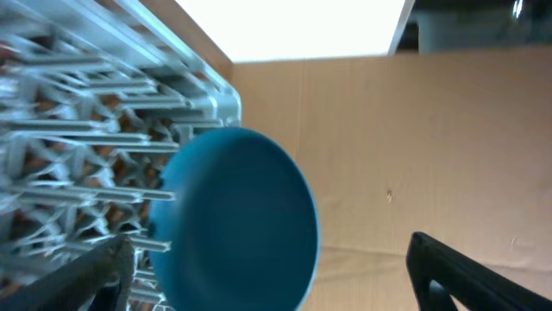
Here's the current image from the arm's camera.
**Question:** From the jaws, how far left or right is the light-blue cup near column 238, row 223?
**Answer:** From here, 4.1 centimeters to the left.

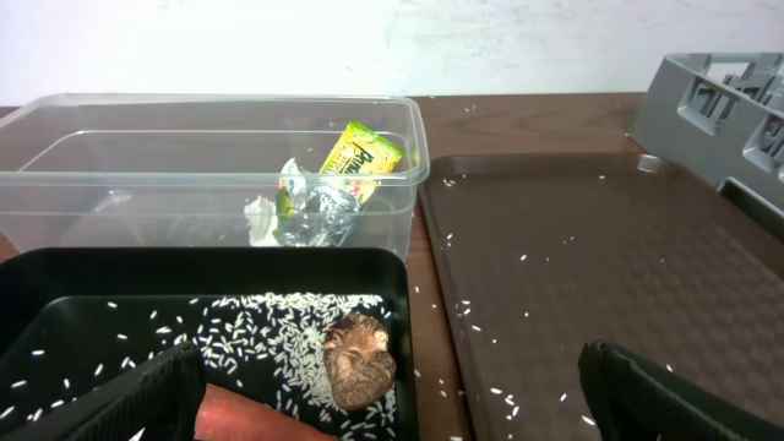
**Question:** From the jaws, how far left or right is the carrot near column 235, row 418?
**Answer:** From here, 8.1 centimeters to the left.

